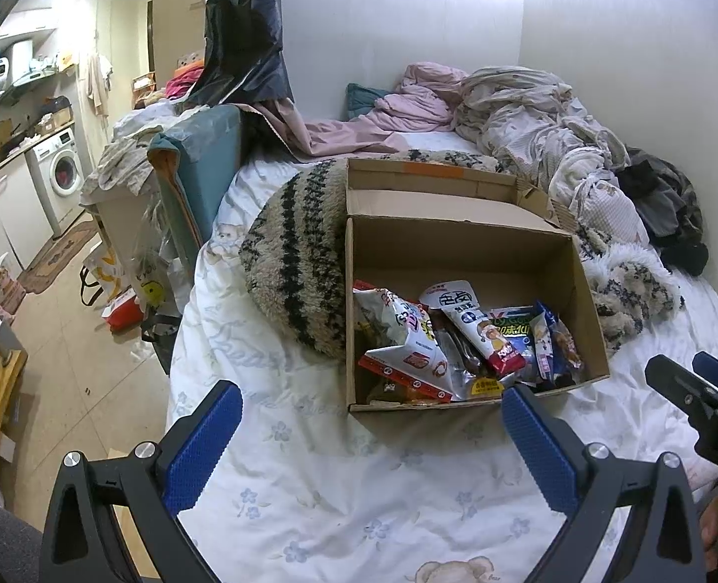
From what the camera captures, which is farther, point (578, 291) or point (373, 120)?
point (373, 120)

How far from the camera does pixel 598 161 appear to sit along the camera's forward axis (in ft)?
1.959

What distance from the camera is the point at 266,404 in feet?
0.995

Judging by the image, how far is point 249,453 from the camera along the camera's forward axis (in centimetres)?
26.2

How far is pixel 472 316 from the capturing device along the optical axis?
303 mm

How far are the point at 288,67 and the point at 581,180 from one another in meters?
1.459

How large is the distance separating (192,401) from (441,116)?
1.548m

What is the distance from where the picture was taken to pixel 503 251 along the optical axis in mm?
351

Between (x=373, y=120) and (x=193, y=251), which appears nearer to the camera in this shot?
(x=193, y=251)

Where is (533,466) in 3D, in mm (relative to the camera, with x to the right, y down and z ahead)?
(54, 55, 73)

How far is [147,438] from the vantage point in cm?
66.6

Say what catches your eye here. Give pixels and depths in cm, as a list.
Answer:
- white floral bedsheet (348, 505): 22.8 cm
- snack packets (463, 346): 29.2 cm
- red-and-white packet (474, 320): 30.0 cm
- cardboard box (468, 255): 36.3 cm

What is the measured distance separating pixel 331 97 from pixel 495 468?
1.705 meters

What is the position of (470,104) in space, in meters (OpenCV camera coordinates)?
(0.506, -0.869, 1.165)

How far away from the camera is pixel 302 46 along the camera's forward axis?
3.915ft

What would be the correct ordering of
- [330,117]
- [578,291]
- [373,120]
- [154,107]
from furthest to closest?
[330,117] > [373,120] > [154,107] > [578,291]

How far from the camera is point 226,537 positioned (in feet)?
0.631

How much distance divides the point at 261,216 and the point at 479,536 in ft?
1.609
